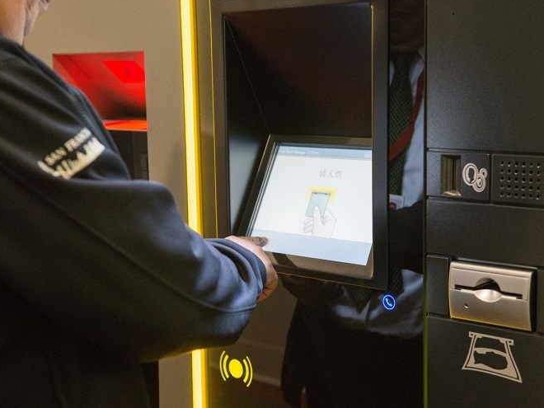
1. how wide would u say the screen display located at 317,204 is
A: 5cm B: 10cm C: 2cm D: 22cm
D: 22cm
